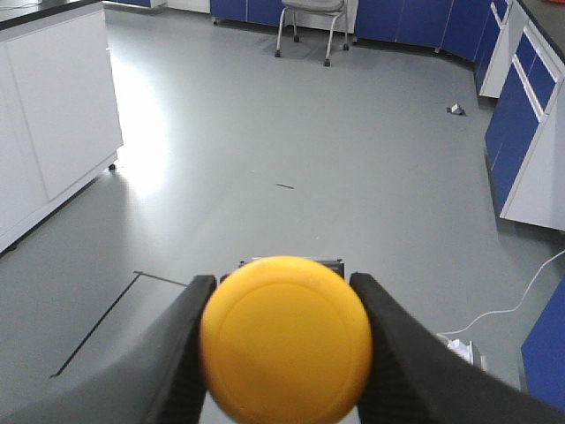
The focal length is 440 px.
The distance from the camera to the surface at column 406, row 297 is 1.55 meters.
Looking through the camera, the surface at column 312, row 47 is about 4.04 meters away.
The scene depth at the surface at column 320, row 164 is 2.28 meters.
From the lens, the surface at column 27, row 118 is about 1.53 meters away.
The front-to-back separation from the surface at column 47, row 177 back to the surface at column 387, row 167 is 0.60 meters.
The actual distance between the surface at column 406, row 297 and the surface at column 27, row 118 is close to 1.47 meters.
